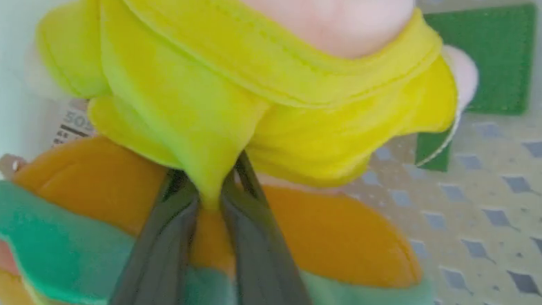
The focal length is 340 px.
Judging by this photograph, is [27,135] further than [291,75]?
Yes

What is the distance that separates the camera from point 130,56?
0.259 ft

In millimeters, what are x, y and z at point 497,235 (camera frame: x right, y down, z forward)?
(74, 27, 123)

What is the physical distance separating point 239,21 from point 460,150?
0.10m

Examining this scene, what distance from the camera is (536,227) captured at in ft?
0.38

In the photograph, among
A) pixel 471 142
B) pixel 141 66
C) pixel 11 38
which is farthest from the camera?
pixel 471 142

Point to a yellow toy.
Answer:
(222, 69)

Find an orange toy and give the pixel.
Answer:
(333, 234)

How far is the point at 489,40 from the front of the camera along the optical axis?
0.393 ft

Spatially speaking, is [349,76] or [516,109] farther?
[516,109]

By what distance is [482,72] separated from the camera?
0.409 ft

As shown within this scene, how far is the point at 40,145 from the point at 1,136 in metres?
0.01

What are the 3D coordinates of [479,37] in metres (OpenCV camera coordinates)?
(0.070, -0.039, 0.122)

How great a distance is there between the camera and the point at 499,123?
0.408 ft

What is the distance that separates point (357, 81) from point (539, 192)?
0.07 meters

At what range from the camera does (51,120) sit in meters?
0.12

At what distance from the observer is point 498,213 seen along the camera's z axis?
0.404 ft

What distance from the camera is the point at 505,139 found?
4.84 inches
